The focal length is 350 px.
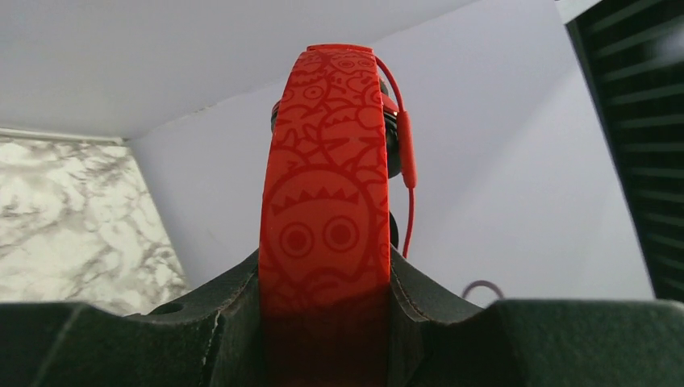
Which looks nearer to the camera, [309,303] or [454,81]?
[309,303]

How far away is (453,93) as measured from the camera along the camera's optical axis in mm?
723

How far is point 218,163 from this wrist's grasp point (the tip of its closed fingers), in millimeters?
683

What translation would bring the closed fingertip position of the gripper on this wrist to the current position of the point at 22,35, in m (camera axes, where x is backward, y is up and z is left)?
(-0.181, 0.173, 0.299)

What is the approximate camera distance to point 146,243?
0.673 m

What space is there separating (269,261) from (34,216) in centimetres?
54.5

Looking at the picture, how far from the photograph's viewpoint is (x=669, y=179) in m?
1.948

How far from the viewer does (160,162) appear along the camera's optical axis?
77.1 centimetres

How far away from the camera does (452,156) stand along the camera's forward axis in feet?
2.408

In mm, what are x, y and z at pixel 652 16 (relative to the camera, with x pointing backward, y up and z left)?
(-1722, 899, -1524)

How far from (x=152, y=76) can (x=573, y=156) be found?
2.598 feet

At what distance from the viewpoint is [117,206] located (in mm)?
631

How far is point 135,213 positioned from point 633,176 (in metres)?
2.668

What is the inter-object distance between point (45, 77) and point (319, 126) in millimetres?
481

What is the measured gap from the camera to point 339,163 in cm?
10.0

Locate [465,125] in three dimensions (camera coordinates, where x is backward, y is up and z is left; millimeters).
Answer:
(-727, 150, -249)

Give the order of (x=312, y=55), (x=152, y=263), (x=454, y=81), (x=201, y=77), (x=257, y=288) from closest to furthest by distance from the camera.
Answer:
(x=257, y=288)
(x=312, y=55)
(x=201, y=77)
(x=152, y=263)
(x=454, y=81)

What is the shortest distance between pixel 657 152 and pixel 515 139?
187.7cm

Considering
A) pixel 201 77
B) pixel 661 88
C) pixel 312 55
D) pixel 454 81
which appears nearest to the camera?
pixel 312 55

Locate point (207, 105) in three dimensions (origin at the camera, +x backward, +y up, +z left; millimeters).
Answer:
(-742, 197, 294)

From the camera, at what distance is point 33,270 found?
440 millimetres

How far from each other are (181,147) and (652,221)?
105.12 inches

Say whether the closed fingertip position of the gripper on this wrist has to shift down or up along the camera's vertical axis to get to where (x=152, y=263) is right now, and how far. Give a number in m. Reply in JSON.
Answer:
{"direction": "down", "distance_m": 0.108}

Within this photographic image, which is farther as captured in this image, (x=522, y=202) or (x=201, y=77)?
(x=522, y=202)

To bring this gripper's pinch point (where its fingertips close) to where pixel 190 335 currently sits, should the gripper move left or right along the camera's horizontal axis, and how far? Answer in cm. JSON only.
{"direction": "left", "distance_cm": 1.6}

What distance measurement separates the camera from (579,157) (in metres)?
0.716
